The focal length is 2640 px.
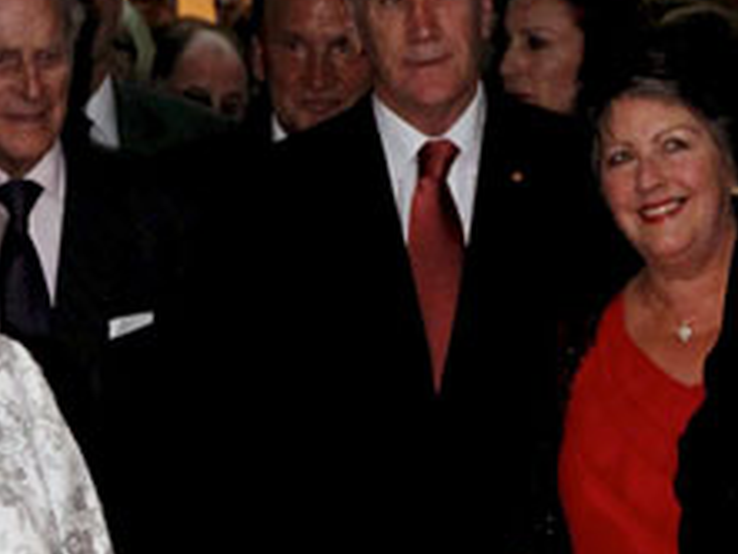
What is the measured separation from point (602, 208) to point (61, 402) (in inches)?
41.2

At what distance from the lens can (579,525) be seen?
346 cm

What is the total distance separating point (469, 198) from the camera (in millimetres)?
4024

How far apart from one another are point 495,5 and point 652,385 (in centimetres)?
217

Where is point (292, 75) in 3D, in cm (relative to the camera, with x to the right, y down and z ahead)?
(-16, -41, 538)

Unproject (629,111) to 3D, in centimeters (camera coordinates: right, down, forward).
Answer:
(34, -22, 346)

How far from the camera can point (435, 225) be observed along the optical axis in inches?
157

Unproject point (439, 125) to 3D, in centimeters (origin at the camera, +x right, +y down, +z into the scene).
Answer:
(11, -23, 406)

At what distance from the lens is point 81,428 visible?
10.8 ft

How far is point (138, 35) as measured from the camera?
7.42 m

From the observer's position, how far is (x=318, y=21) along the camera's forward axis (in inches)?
211

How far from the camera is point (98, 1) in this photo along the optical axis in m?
5.67

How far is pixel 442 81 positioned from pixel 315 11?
1396 millimetres

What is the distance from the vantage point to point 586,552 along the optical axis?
3.45 metres

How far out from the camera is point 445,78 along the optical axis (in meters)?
4.02

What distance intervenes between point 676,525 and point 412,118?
961 millimetres
